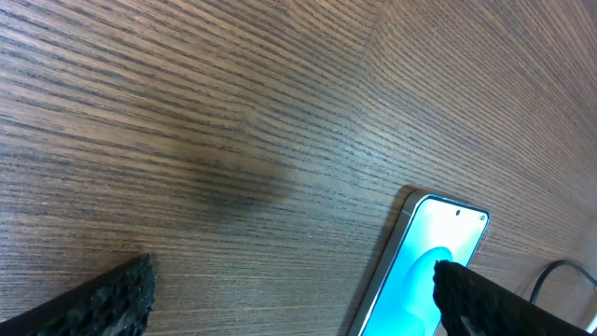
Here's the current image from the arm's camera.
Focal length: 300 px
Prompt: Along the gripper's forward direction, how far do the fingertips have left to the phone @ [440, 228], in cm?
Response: Approx. 5.6 cm

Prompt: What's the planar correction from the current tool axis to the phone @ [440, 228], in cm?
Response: Right 7.4 cm, then down 2.4 cm

